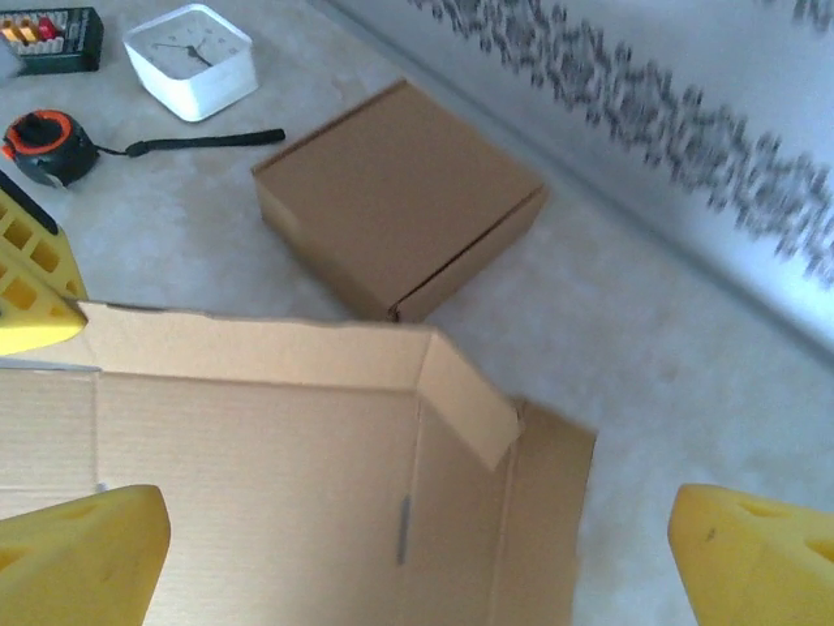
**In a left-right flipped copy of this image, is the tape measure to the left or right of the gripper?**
Right.

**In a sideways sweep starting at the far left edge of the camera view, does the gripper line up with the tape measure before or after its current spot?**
Before.

